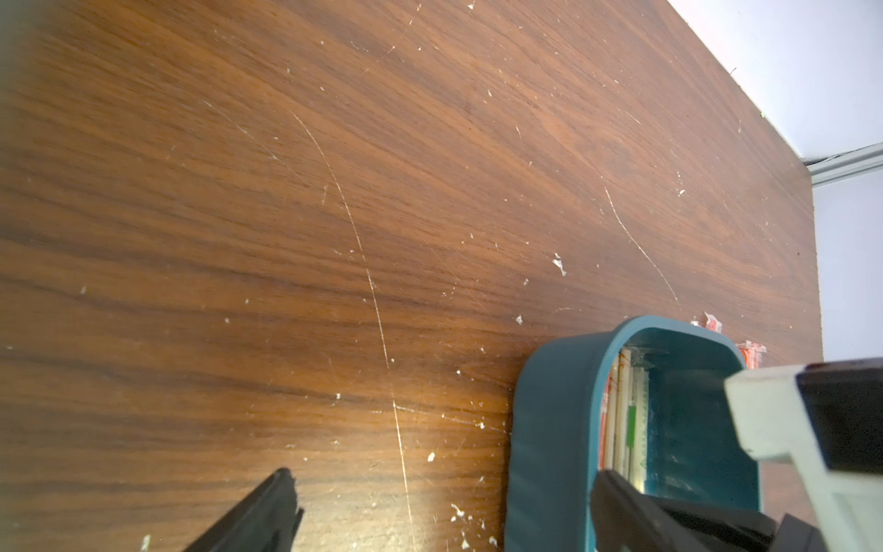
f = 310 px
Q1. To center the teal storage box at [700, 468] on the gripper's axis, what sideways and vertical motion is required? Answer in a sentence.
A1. It's 6.9 inches to the right and 4.1 inches down in the gripper's frame.

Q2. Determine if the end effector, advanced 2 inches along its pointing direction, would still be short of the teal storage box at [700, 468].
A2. yes

